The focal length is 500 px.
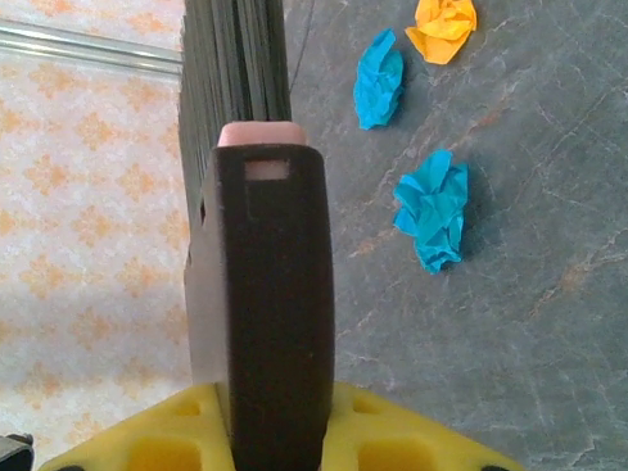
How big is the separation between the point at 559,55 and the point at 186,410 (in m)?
0.25

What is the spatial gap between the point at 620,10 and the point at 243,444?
249 millimetres

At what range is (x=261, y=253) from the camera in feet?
0.21

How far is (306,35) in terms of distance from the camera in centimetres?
47.5

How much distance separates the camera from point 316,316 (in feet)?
0.22

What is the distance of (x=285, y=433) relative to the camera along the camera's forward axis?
6.9 cm

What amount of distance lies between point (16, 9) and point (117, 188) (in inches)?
10.60

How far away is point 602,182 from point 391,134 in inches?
6.21

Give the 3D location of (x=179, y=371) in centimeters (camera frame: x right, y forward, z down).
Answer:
(-19.9, 73.2, 20.0)

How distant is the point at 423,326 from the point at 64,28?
2.136 feet

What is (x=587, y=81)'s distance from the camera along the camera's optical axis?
0.24 metres

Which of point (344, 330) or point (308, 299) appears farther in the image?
point (344, 330)

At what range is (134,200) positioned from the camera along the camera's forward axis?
730 millimetres

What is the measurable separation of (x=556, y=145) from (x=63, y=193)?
63.9 centimetres

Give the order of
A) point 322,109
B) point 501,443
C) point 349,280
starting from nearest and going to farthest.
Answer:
point 501,443 → point 349,280 → point 322,109

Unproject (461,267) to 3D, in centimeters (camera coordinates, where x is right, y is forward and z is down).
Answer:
(8.7, 30.3, 1.9)

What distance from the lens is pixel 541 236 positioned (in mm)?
258

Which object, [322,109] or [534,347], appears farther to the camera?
[322,109]

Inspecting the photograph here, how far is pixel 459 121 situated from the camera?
1.007ft

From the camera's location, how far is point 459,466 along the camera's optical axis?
66 mm

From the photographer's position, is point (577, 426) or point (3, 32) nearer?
point (577, 426)

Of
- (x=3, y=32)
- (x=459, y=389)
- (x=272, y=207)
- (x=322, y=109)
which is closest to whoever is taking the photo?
(x=272, y=207)

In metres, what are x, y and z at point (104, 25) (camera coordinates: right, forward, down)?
(-0.293, 0.673, -0.295)
